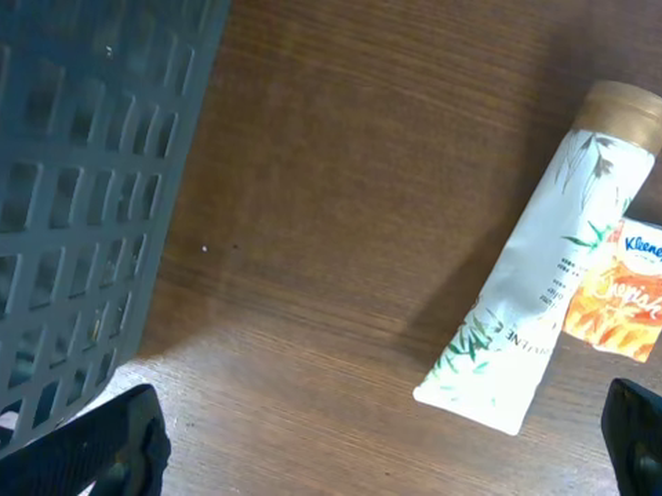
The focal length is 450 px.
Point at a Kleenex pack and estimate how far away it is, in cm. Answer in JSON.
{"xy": [633, 288], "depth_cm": 25.5}
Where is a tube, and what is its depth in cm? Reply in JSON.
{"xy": [549, 262], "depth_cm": 25.2}
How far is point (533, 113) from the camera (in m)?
0.279
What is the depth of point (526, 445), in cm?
29.5
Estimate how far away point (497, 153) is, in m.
0.283
